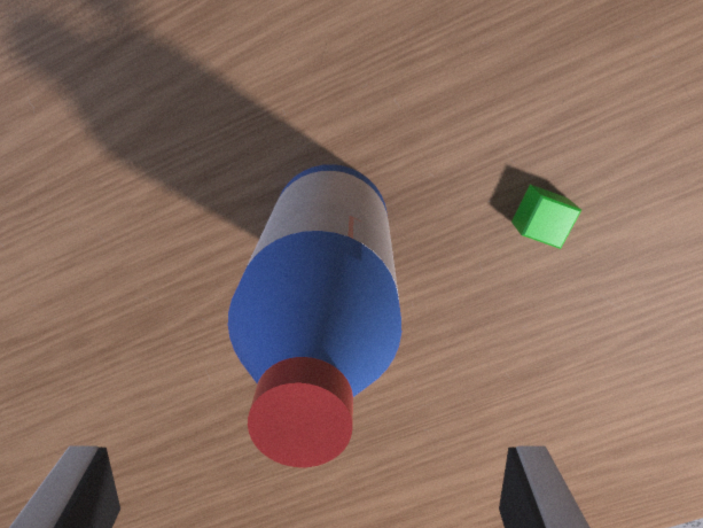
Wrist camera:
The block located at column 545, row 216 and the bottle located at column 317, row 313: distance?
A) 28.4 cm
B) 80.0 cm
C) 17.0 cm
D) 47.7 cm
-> C)
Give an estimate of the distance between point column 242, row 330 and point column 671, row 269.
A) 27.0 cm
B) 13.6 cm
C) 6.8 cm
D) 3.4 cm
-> A)
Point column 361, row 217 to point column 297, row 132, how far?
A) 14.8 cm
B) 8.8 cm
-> B)
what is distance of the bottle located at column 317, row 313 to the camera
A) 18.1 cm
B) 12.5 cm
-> A)
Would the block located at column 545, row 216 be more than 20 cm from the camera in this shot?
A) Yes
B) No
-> A)
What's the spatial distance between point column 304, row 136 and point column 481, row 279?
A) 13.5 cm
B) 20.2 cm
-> A)
